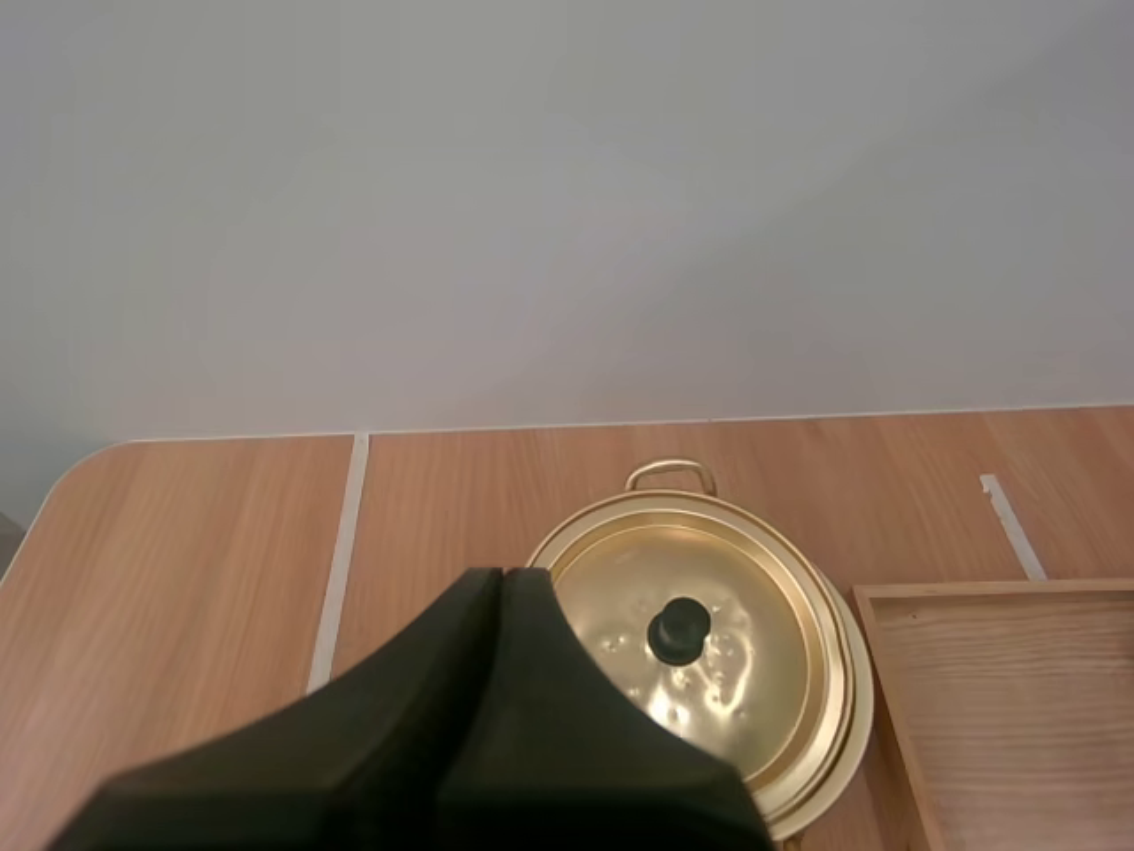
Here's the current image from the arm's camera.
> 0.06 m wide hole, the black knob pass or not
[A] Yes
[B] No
[A]
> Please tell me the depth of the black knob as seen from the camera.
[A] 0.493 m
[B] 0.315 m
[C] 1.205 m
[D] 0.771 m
[B]
